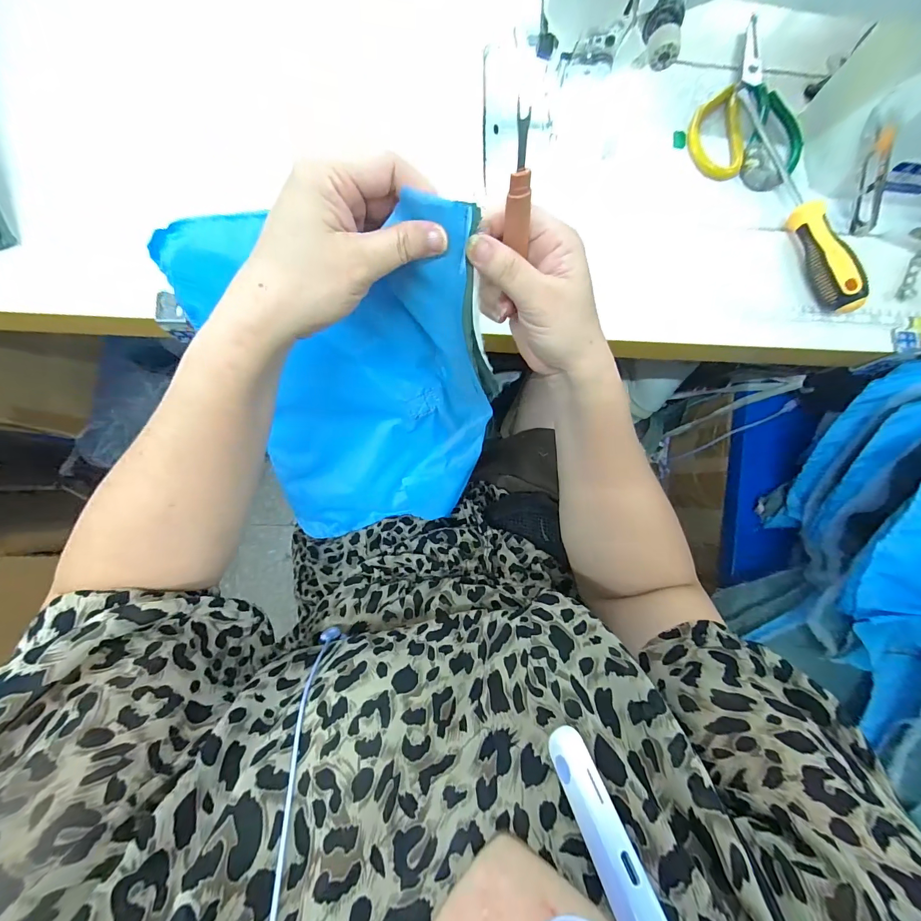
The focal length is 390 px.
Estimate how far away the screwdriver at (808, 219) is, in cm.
38.5
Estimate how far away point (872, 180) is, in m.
0.36
